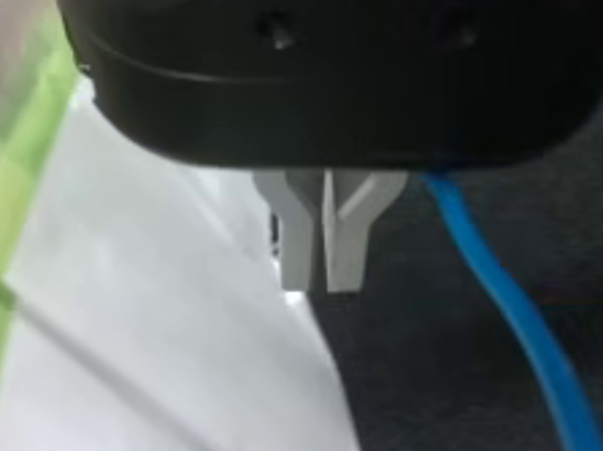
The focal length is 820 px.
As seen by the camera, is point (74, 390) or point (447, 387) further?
point (447, 387)

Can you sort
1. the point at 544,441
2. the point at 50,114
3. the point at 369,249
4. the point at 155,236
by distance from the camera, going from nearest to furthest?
the point at 50,114, the point at 155,236, the point at 544,441, the point at 369,249

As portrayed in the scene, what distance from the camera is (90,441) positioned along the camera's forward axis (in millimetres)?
391

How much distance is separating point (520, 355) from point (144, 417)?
13.71 inches

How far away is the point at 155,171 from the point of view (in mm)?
599

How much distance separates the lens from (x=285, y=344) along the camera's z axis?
26.12 inches

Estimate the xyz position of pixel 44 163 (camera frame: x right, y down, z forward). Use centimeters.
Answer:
(-14.7, -3.6, 46.5)

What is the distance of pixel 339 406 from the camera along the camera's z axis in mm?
691

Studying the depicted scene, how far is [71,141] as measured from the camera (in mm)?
504

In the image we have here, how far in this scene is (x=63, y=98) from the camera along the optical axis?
51.4cm

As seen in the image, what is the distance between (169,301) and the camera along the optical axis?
1.727 feet

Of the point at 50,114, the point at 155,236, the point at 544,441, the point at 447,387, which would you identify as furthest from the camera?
the point at 447,387

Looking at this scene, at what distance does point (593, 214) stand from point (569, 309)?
0.079m

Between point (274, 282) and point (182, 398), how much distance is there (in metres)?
0.258

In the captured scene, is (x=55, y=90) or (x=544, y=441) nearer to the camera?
(x=55, y=90)

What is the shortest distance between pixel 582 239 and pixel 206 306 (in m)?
0.310

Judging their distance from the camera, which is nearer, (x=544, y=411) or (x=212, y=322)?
(x=212, y=322)

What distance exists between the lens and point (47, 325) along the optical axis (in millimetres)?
403

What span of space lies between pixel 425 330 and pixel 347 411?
0.316ft

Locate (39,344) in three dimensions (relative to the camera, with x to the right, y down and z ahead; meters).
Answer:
(-0.127, 0.057, 0.391)

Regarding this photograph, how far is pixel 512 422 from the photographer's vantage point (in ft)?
2.142

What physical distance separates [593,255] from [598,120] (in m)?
0.114

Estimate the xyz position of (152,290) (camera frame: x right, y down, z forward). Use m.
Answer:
(-0.094, 0.041, 0.515)
